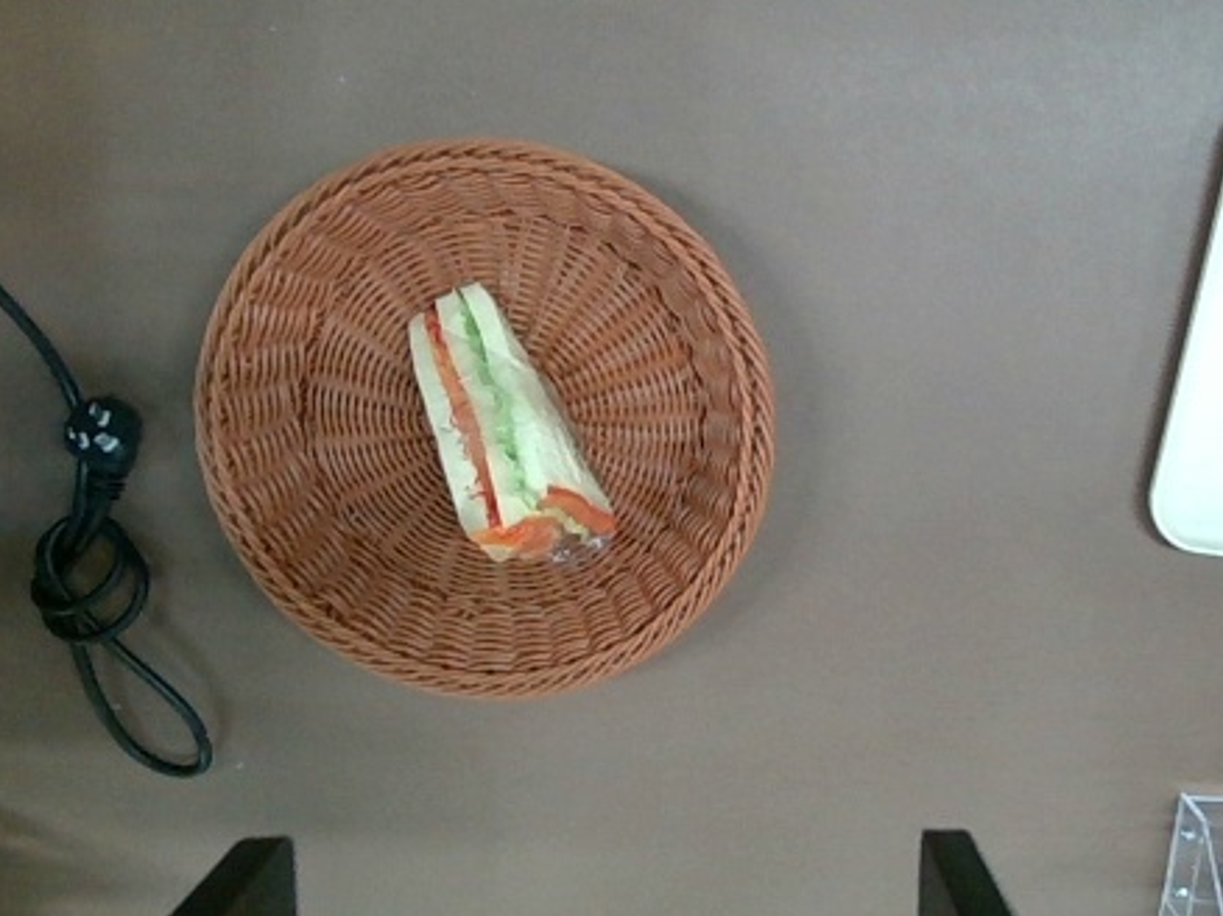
<question>From where this photo was taken, how far away is the basket at (x=308, y=545) (centimetres)? (Use "not visible" if it's out of view.)</question>
<answer>56.5cm</answer>
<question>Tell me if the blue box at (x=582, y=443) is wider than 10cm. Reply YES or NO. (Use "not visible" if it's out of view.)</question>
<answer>not visible</answer>
<question>What's the depth of the sandwich in this frame (centimetres)? (Use "not visible" if it's out of view.)</question>
<answer>50.9cm</answer>
